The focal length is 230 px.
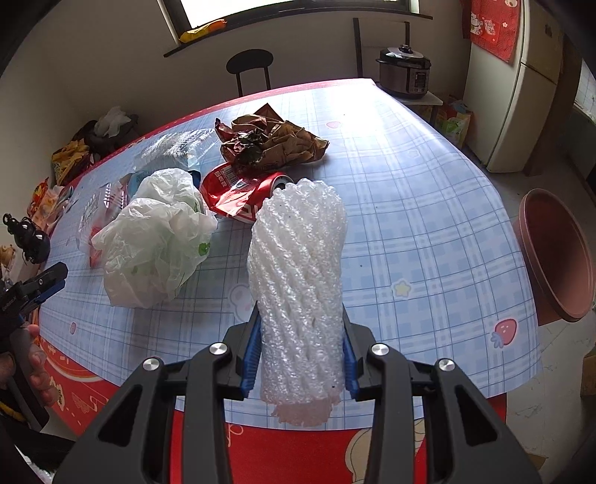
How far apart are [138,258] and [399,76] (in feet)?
4.121

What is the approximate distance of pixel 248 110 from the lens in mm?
442

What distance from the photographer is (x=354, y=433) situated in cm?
14.5

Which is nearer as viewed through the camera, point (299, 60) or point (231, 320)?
point (231, 320)

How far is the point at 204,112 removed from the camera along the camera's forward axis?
500mm

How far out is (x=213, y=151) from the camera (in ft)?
1.250

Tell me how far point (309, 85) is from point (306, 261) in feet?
1.776

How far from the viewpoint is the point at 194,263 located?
8.25 inches

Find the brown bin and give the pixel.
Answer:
(555, 257)

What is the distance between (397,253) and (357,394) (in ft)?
0.599

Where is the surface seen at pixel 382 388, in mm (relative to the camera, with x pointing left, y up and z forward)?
(-26, -43, 56)

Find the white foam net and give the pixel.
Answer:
[298, 276]

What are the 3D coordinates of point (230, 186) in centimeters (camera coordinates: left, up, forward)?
(7.9, 7.3, 25.8)

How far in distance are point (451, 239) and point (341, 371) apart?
19.6 centimetres

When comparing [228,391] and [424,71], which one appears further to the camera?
[424,71]

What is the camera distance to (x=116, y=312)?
0.815ft

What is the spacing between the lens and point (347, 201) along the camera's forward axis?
0.866 feet

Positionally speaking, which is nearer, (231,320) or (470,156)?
(231,320)

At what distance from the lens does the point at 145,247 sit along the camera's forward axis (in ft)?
0.667
